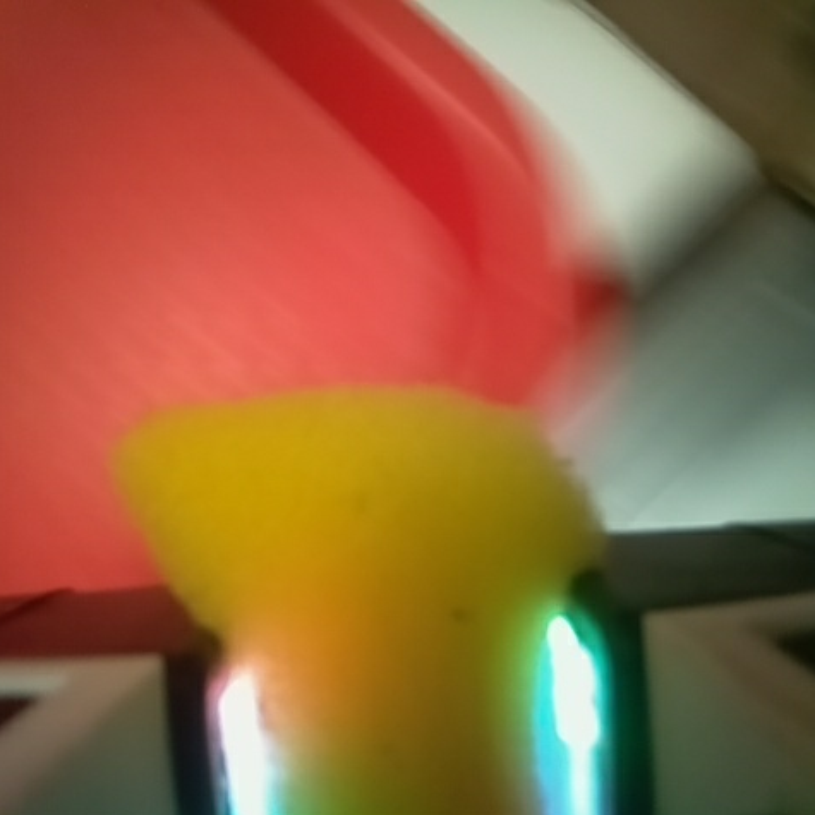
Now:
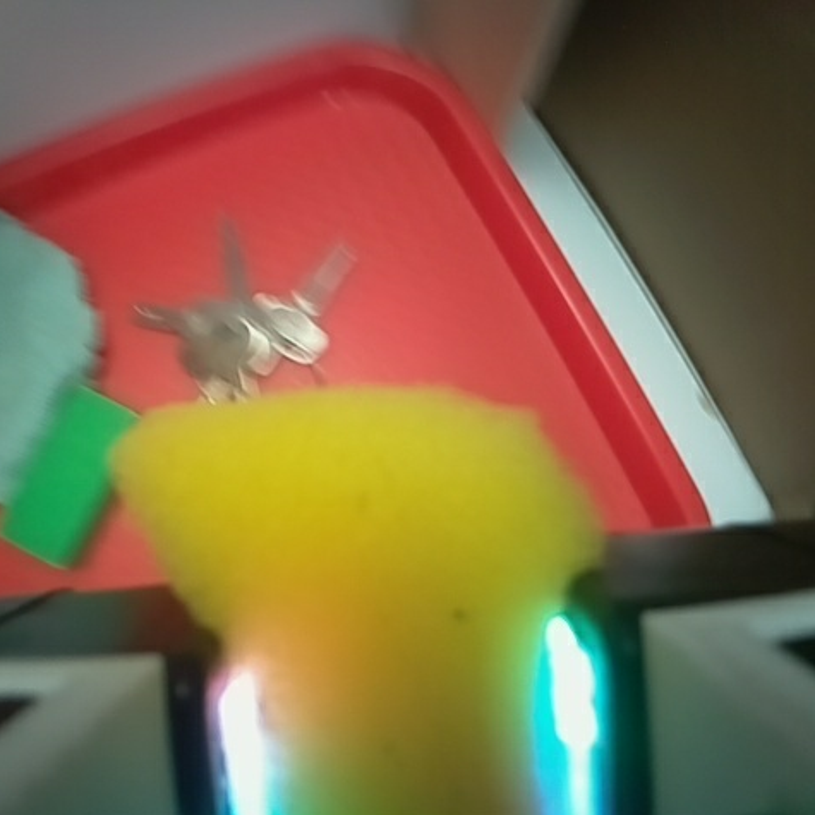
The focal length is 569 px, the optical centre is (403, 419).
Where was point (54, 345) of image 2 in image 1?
out of view
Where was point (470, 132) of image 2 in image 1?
out of view
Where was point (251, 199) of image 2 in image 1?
out of view
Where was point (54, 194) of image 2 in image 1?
out of view
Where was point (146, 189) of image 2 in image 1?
out of view
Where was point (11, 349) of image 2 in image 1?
out of view
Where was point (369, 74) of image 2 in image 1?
out of view
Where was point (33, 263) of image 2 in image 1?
out of view
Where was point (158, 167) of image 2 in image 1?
out of view
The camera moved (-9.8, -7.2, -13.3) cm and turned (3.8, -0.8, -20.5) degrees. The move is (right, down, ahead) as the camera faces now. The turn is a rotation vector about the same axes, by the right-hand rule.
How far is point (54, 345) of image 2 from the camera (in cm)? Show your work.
Match in image 1: out of view, so can't triangulate
Depth by eye ≈ 21.5 cm
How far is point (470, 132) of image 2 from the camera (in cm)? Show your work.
Match in image 1: out of view, so can't triangulate
Depth by eye ≈ 25.2 cm
